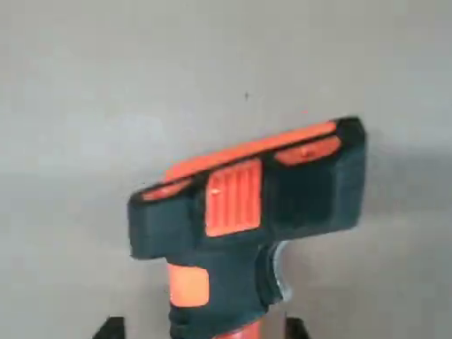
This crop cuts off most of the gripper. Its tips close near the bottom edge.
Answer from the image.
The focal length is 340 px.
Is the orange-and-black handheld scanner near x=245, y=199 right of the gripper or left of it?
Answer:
Right
